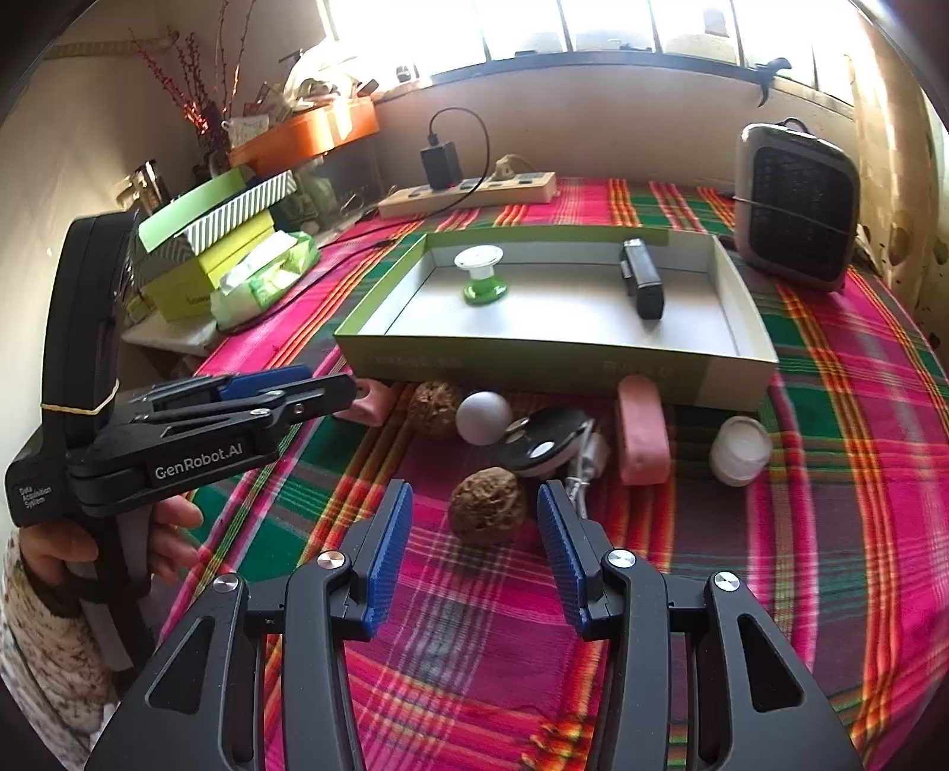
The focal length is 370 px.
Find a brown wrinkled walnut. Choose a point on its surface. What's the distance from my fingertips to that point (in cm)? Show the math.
Where the fingertips would meet: pixel (475, 498), depth ≈ 12.9 cm
Brown wrinkled walnut: pixel (489, 504), depth ≈ 12.5 cm
Forward = object depth − fingertip depth = 12.5 − 12.9 = -0.4 cm
Right of the fingertips ≈ 0.5 cm
Down from the fingertips ≈ 0.1 cm
Straight-line distance = √(forward² + right² + down²) = √((-0.4)² + 0.5² + 0.1²) = 0.6 cm
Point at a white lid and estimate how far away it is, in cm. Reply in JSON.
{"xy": [739, 454], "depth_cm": 12.1}
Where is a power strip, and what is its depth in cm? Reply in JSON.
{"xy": [535, 185], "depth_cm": 38.9}
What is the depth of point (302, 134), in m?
0.404
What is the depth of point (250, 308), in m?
0.330
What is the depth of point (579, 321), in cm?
22.1
